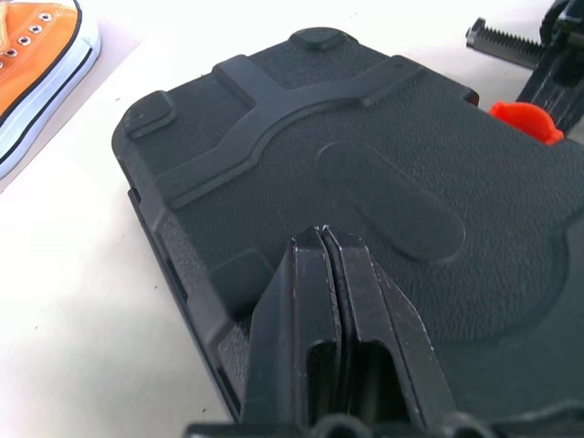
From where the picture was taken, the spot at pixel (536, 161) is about 0.123 meters away.
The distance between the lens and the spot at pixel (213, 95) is 0.160 meters.
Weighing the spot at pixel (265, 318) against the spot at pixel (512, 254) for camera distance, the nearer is the spot at pixel (265, 318).
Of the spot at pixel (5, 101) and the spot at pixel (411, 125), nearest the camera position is the spot at pixel (411, 125).
